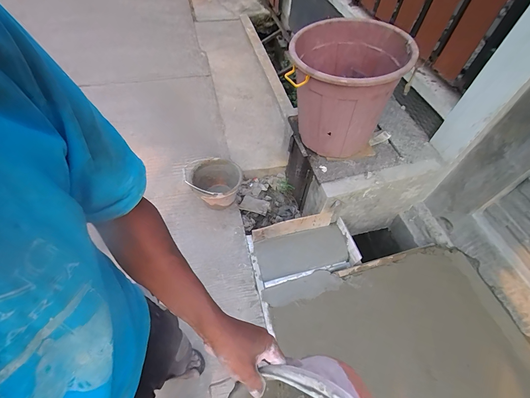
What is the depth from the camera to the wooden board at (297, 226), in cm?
131.7
